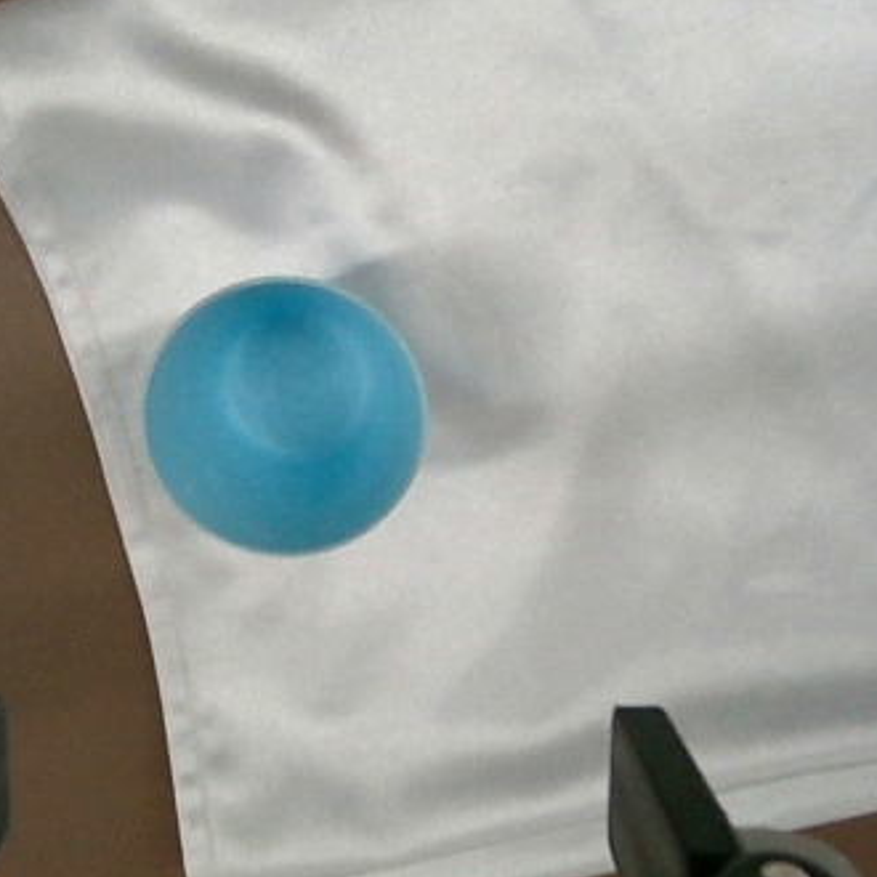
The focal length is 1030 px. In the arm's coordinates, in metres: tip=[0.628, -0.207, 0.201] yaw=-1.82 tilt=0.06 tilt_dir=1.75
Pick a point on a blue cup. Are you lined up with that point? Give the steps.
Blue cup: pixel (288, 402)
Where the gripper would land: (362, 543)
Error right in the image ≈ -0.017 m
Error up in the image ≈ 0.040 m
Image right, in the arm's axes = (cos(yaw), sin(yaw)) = (cos(-1.82), sin(-1.82)) = (-0.247, -0.969)
Image up, in the arm's axes = (-sin(yaw), cos(yaw)) = (0.969, -0.247)
Move = error right · image right + error up · image up = -0.017 · (-0.247, -0.969) + 0.040 · (0.969, -0.247) = (0.043, 0.007) m
Goal = tip + move = (0.628, -0.207) + (0.043, 0.007) = (0.671, -0.200) m
Distance to move = √(0.043² + 0.007²) = 0.044 m
Lined up (within 0.02 m)? 0.044 ≥ 0.02, so no
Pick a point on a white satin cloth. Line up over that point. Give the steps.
White satin cloth: pixel (748, 112)
Where the gripper would land: (362, 543)
Error right in the image ≈ 0.124 m
Error up in the image ≈ 0.121 m
Image right, in the arm's axes = (cos(yaw), sin(yaw)) = (cos(-1.82), sin(-1.82)) = (-0.247, -0.969)
Image up, in the arm's axes = (-sin(yaw), cos(yaw)) = (0.969, -0.247)
Move = error right · image right + error up · image up = 0.124 · (-0.247, -0.969) + 0.121 · (0.969, -0.247) = (0.087, -0.150) m
Goal = tip + move = (0.628, -0.207) + (0.087, -0.150) = (0.715, -0.357) m
Distance to move = √(0.087² + (-0.150)²) = 0.173 m
Lined up before the move (within 0.02 m)? 0.173 ≥ 0.02, so no
